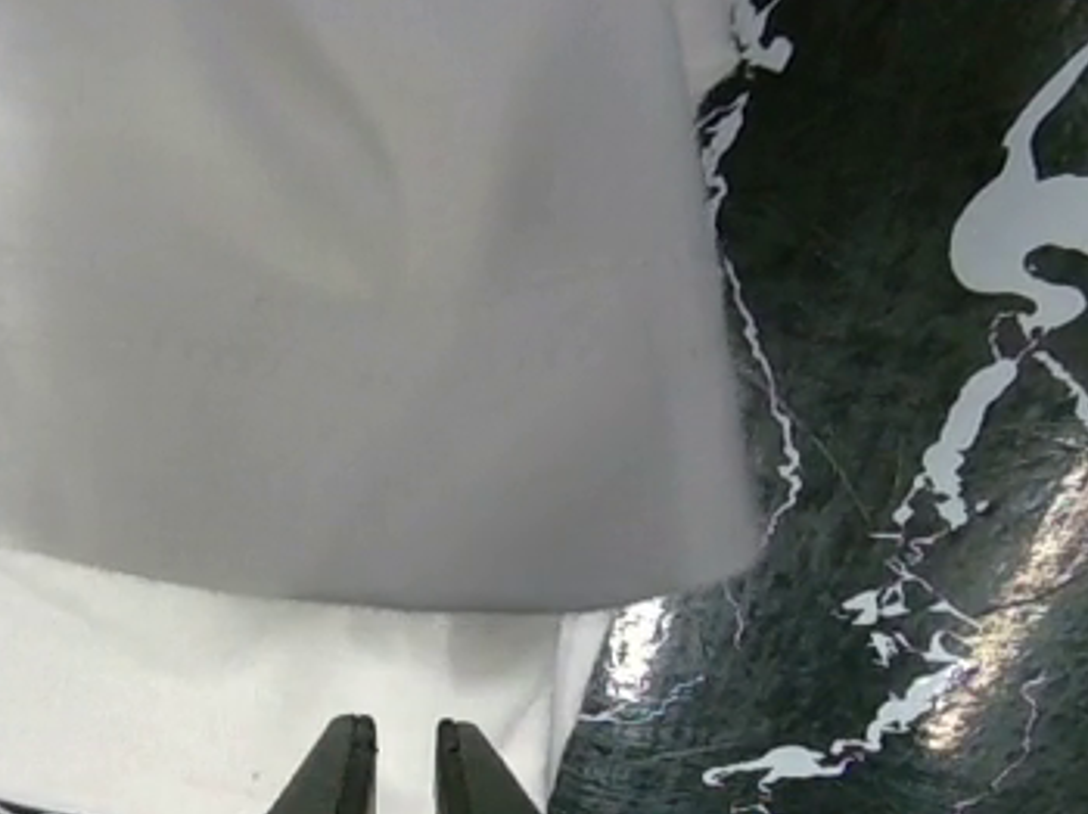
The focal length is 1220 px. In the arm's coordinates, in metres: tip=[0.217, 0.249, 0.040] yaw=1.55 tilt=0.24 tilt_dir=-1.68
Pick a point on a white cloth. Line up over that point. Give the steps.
White cloth: at (200, 209)
Spot straight below the gripper: (436, 629)
Gap right in the image ≈ -0.019 m
Gap up in the image ≈ 0.066 m
Image right, in the arm's axes = (cos(yaw), sin(yaw)) = (cos(1.55), sin(1.55)) = (0.021, 1.000)
Image up, in the arm's axes = (-sin(yaw), cos(yaw)) = (-1.000, 0.021)
Move = gap right * image right + gap up * image up = -0.019 * (0.021, 1.000) + 0.066 * (-1.000, 0.021) = (-0.066, -0.018) m
Goal = tip + move = (0.217, 0.249) + (-0.066, -0.018) = (0.151, 0.231) m
Length of the move = sqrt((-0.066)^2 + (-0.018)^2) = 0.068 m
Lined up before the move (within 0.02 m)? 0.068 >= 0.02, so no
